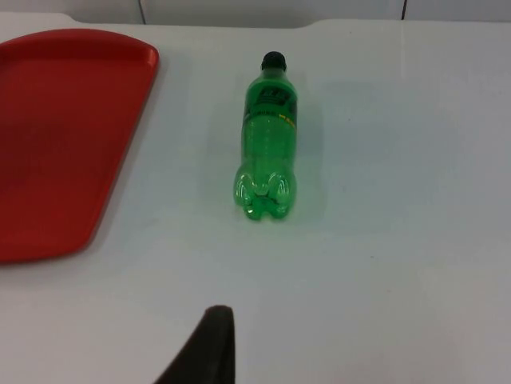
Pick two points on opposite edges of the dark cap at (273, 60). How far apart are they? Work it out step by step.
Real span ≈ 2.7 cm
Endpoints: (263, 60), (285, 61)
Span in pixels = √((285 - 263)² + (61 - 60)²) = 22 px
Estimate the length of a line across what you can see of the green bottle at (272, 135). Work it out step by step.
Real span ≈ 5.5 cm
Endpoints: (242, 135), (295, 136)
Span in pixels = √((295 - 242)² + (136 - 135)²) = 53 px
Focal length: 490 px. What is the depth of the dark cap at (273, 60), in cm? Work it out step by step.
Distance from the camera = focal length · real span / span in pixels = 490 · 2.7 / 22 = 60.1 cm
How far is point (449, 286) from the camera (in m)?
0.429
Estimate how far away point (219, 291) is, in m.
0.439
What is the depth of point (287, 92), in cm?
53.2
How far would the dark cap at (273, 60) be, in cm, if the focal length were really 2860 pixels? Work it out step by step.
Distance from the camera = focal length · real span / span in pixels = 2860 · 2.7 / 22 = 351.0 cm
